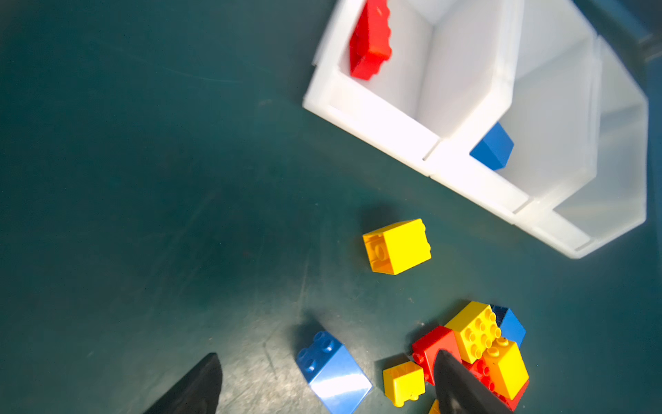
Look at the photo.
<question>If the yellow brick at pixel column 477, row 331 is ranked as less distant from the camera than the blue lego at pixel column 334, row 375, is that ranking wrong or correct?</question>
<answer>Wrong</answer>
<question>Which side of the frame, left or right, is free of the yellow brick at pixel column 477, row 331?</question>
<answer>Left</answer>
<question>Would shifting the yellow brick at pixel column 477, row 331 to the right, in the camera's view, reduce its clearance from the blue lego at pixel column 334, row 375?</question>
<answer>No</answer>
